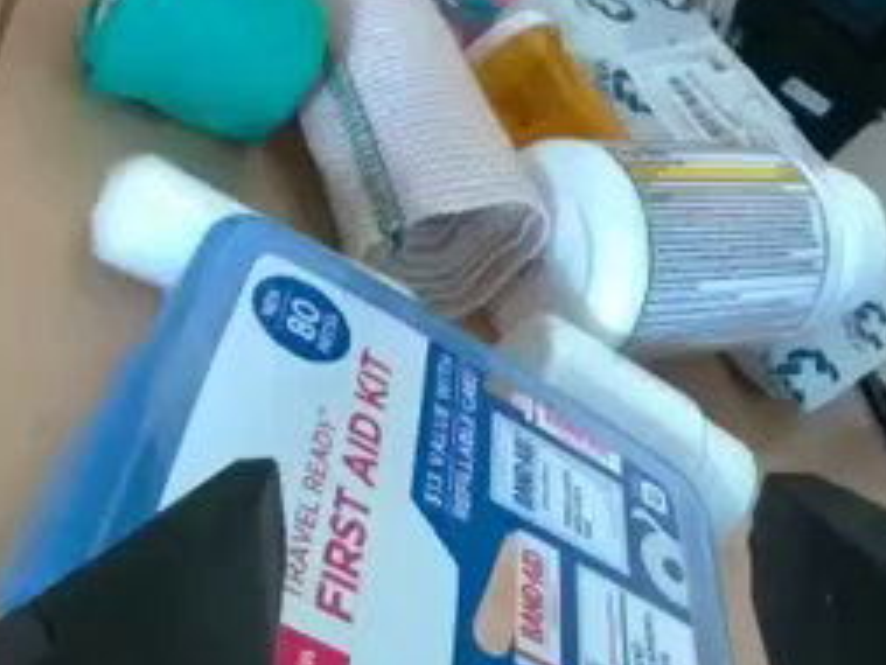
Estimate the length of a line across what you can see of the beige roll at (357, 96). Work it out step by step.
Real size ~ 5.6 cm
Opposite edges: (301, 127), (452, 45)
Apparent size = sqrt((452 - 301)**2 + (127 - 45)**2) = 172 px
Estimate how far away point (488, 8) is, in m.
0.557
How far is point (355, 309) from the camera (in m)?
0.244
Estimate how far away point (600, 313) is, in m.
0.351
